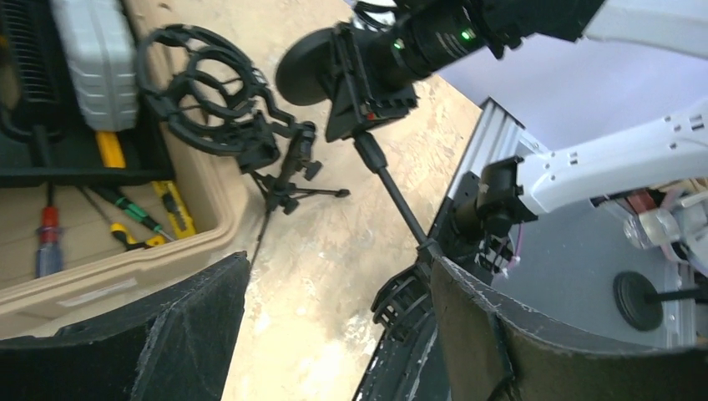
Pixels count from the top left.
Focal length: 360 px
[request] What lateral correction lines the TCP up with the stand at (281, 192) (millimeters)?
[reply] Left by 81 millimeters.
[request] What is the forward (approach-axis) distance from the jaw tips to the stand at (281, 192) (millimeters)?
[reply] ~204 millimeters.
